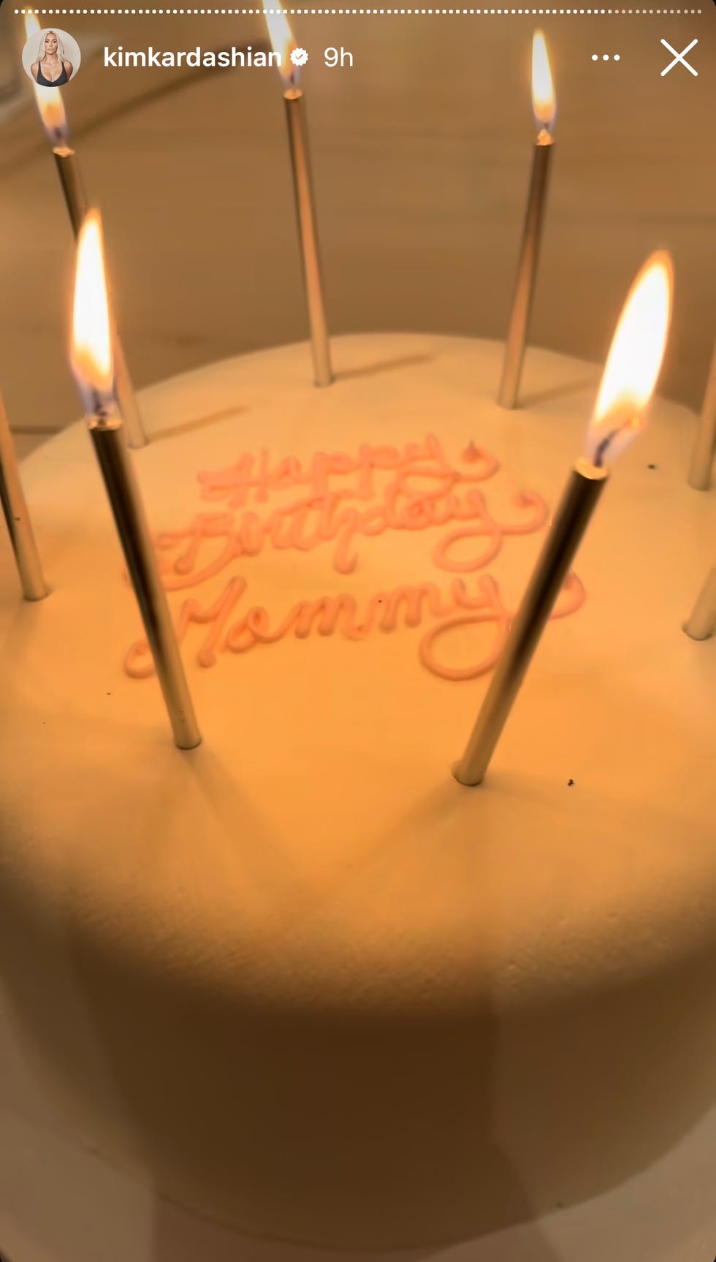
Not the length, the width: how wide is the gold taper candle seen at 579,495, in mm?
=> I'd say 6 millimetres.
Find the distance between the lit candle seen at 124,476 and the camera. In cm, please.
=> Estimated at 32.6 centimetres.
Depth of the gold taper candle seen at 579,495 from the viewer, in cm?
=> Maybe 30.8 centimetres.
